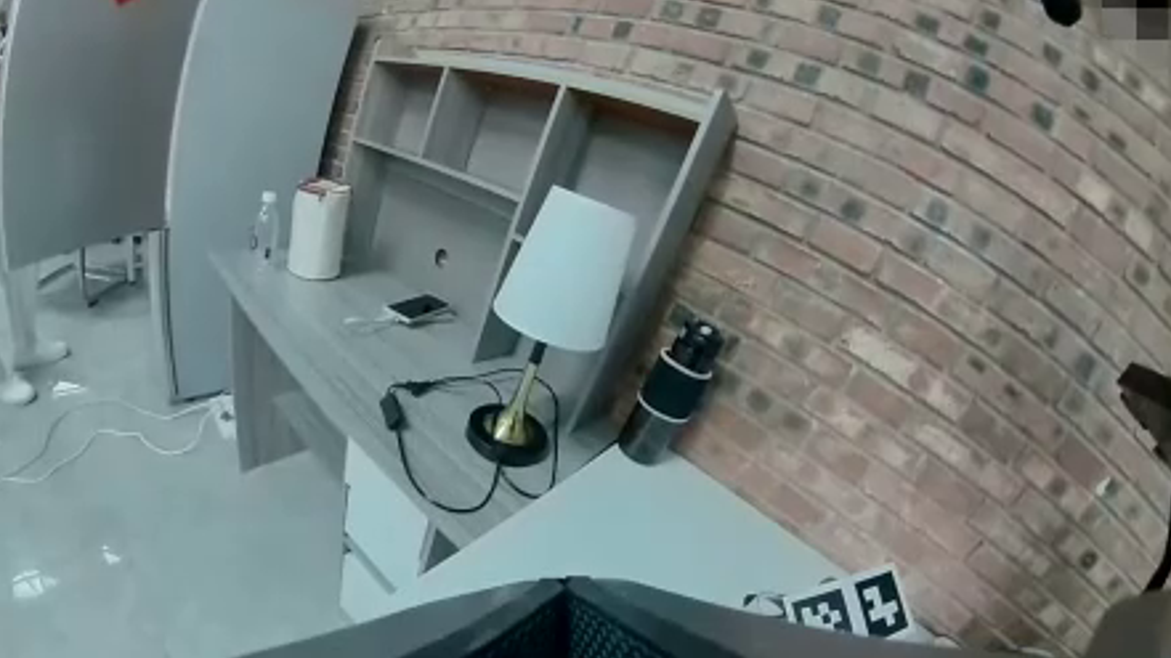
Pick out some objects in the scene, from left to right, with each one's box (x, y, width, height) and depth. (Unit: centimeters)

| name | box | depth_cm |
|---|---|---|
| clear plastic bottle | [250, 191, 31, 77] | 77.8 |
| white cylindrical canister | [287, 178, 64, 103] | 78.7 |
| smartphone | [385, 295, 66, 31] | 87.4 |
| white table lamp | [467, 188, 170, 276] | 46.5 |
| black water bottle | [619, 321, 106, 143] | 60.6 |

